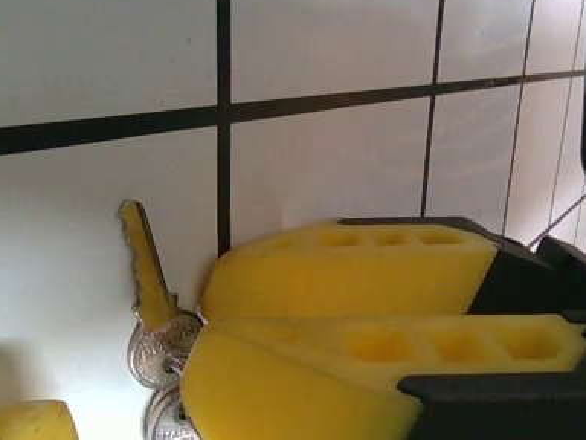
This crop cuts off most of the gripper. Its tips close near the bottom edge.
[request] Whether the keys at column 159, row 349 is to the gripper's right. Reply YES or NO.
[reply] NO.
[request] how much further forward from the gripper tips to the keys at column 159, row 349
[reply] 2.5 cm.
